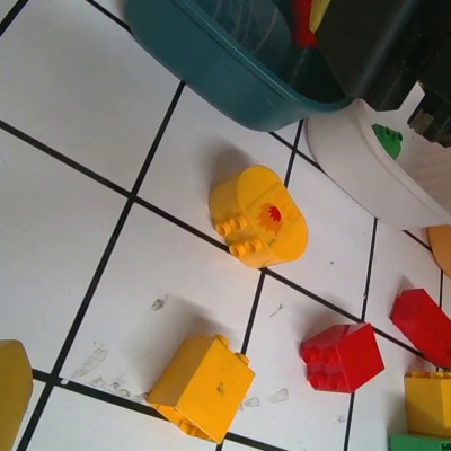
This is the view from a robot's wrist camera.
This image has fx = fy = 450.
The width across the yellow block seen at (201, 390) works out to 4 centimeters.
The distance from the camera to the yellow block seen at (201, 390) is 21 centimeters.
